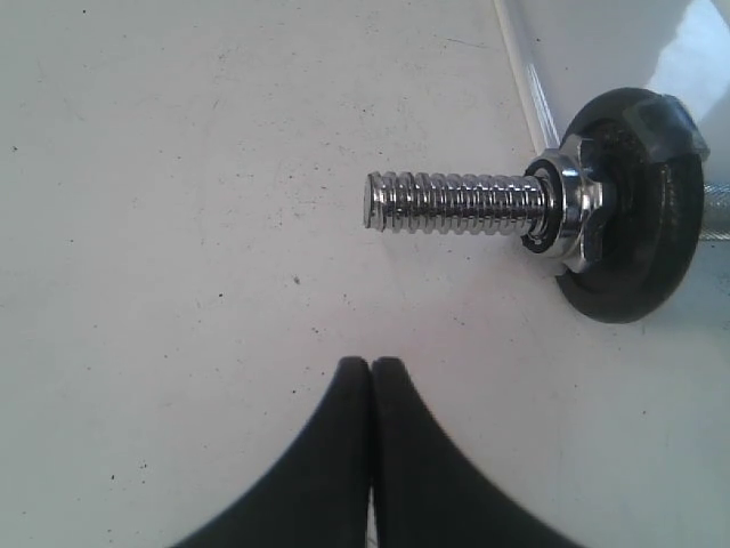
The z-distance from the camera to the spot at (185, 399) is 207 mm.
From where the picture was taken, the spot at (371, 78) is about 325 mm away.
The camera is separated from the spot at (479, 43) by 357 mm.
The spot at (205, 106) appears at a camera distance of 293 mm.
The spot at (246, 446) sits 201 mm from the camera.
